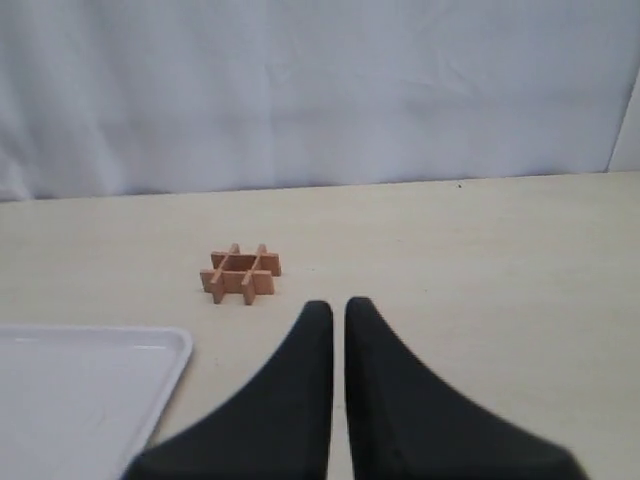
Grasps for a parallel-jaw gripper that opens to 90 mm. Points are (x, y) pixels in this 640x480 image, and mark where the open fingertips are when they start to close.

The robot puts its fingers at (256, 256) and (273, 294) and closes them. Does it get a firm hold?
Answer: Yes

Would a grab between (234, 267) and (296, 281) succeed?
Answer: No

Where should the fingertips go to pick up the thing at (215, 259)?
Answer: [[199, 286], [284, 268]]

